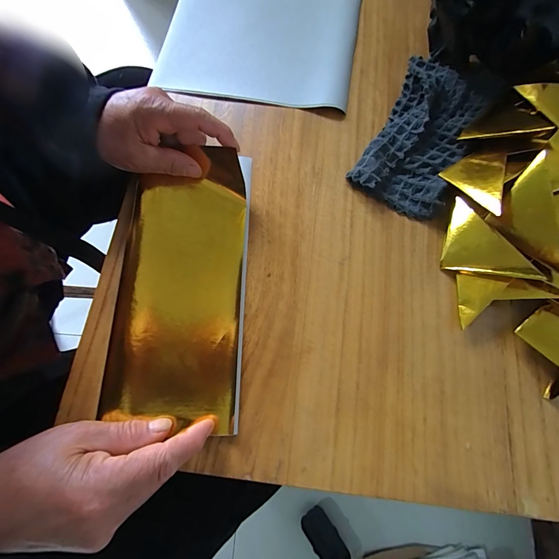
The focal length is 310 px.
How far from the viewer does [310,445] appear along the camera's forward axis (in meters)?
0.243

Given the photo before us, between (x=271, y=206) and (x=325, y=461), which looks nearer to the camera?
(x=325, y=461)

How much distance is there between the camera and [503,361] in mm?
251

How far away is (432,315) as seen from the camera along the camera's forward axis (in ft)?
0.863

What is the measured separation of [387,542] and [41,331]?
706 millimetres

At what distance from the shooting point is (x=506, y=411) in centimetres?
24.2

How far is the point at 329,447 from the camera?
24.2cm

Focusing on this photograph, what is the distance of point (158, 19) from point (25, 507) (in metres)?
1.224

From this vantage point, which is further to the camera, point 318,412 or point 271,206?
point 271,206

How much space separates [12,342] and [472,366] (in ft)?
1.365

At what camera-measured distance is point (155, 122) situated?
0.817 ft

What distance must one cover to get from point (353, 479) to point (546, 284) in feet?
0.719

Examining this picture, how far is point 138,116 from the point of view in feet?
0.807

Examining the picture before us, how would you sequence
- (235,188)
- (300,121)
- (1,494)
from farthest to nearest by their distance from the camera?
(300,121), (235,188), (1,494)

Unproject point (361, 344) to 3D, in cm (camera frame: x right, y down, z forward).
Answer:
(7.2, 5.5, 26.0)

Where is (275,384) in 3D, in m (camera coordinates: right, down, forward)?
(-0.001, 0.085, 0.256)

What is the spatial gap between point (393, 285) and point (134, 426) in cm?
23.0

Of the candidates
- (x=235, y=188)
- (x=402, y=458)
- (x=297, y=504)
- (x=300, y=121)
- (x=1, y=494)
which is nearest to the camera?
(x=1, y=494)

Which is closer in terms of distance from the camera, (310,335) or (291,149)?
(310,335)

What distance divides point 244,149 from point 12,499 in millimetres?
301

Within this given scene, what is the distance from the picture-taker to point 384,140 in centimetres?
29.2

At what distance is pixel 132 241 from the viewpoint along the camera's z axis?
0.288 meters

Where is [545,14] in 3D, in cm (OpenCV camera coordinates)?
(23.8, -23.5, 24.9)
